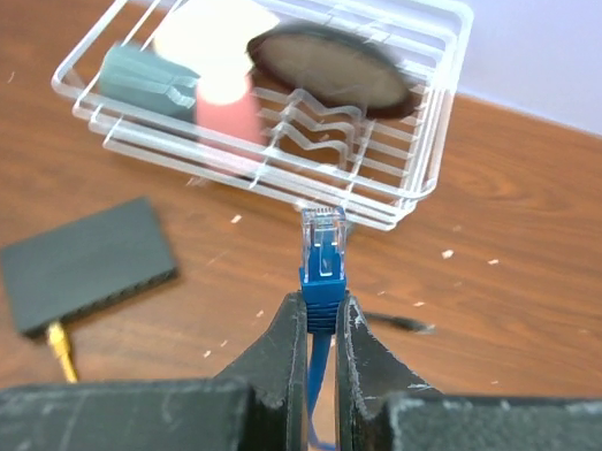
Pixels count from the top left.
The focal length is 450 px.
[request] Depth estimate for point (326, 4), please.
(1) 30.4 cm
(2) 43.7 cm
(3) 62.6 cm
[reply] 3
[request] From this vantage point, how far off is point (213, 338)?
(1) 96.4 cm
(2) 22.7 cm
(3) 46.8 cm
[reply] 3
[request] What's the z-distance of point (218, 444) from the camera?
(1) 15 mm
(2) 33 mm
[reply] 2
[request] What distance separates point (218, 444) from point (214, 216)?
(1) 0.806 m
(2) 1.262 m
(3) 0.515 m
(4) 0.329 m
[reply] 3
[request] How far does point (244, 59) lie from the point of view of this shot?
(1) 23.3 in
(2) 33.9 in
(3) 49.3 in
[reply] 1
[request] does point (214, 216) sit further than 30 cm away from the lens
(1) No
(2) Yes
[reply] 2
